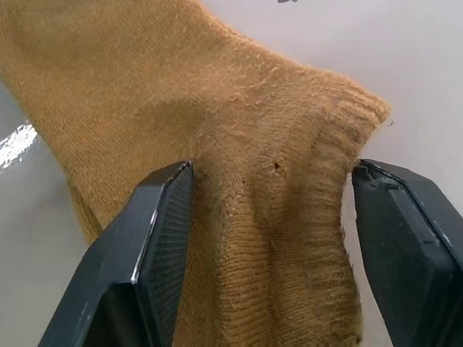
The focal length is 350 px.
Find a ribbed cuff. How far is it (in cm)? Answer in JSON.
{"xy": [325, 198], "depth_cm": 8.8}
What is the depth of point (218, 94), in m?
0.108
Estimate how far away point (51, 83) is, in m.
0.125
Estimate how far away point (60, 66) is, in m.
0.129
